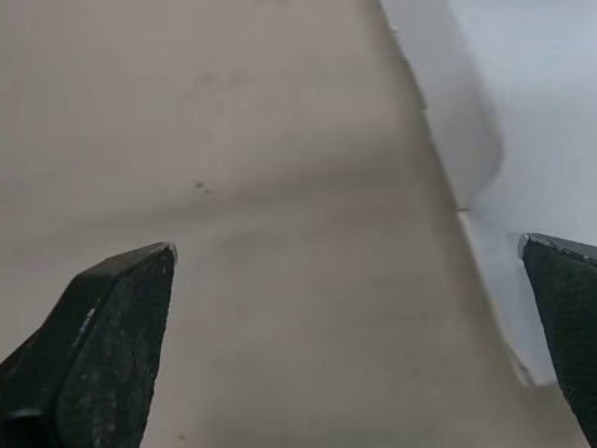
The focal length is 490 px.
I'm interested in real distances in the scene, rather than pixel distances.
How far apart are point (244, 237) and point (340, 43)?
0.07m

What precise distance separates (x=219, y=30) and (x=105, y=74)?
0.128 ft

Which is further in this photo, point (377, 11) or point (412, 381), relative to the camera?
point (377, 11)

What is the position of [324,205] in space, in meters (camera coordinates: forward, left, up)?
(0.136, -0.007, 0.005)

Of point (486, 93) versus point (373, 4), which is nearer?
point (486, 93)

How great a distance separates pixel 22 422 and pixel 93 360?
0.42 inches

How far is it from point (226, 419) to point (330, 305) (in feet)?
0.12

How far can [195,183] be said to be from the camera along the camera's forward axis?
141 mm

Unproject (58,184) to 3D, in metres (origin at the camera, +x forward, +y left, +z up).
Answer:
(0.144, 0.070, 0.012)

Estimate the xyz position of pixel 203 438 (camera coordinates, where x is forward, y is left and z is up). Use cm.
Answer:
(11.0, 2.1, -4.7)

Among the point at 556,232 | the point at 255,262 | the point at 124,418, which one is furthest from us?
the point at 255,262

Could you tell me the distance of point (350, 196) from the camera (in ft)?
0.45

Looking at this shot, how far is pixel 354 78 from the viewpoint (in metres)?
0.15

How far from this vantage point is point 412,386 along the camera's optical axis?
0.388ft

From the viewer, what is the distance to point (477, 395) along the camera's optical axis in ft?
0.38

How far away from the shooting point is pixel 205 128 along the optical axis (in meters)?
0.15

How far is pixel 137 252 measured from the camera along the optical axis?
0.09 m

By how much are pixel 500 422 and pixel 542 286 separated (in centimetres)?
4.0

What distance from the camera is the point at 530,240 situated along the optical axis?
9.4 centimetres

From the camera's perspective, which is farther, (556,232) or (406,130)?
(406,130)

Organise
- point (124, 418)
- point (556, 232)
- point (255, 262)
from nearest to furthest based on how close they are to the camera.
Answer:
point (124, 418), point (556, 232), point (255, 262)

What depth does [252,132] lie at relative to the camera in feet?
0.48

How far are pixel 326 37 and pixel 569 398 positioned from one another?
0.12m
